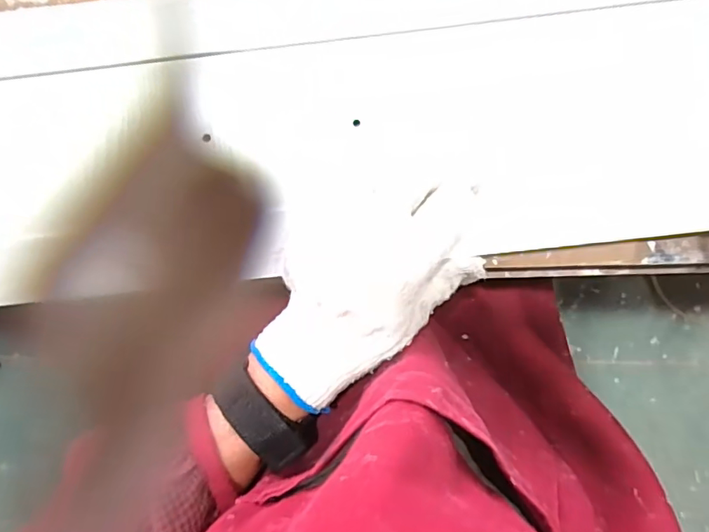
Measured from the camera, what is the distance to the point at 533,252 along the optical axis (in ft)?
1.05

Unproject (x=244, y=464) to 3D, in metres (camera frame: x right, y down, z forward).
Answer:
(-0.057, 0.100, 0.264)

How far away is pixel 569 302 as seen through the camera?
1102 mm

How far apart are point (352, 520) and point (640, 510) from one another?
0.847 feet

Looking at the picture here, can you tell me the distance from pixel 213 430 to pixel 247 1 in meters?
0.25

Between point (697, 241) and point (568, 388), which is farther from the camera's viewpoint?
point (568, 388)

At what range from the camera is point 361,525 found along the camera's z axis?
0.16 metres

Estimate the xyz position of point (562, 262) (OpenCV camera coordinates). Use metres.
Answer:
(0.129, -0.004, 0.323)

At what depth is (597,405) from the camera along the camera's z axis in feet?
1.20

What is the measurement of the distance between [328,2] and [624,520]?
371 millimetres

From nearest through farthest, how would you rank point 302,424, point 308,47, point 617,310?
point 302,424 < point 308,47 < point 617,310

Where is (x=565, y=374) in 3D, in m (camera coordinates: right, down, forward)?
(0.151, 0.076, 0.379)

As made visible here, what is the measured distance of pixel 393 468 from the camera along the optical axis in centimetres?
17.7

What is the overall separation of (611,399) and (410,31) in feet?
3.44

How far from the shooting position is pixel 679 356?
1.14m

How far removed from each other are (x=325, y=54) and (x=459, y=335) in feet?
0.78

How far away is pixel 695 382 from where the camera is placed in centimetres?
113.8

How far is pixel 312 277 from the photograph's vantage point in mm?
275

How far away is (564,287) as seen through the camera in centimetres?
110.2

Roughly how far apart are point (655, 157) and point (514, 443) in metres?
0.19

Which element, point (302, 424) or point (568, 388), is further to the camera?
point (568, 388)

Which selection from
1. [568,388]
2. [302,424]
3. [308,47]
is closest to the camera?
[302,424]

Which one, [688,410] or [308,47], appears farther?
[688,410]
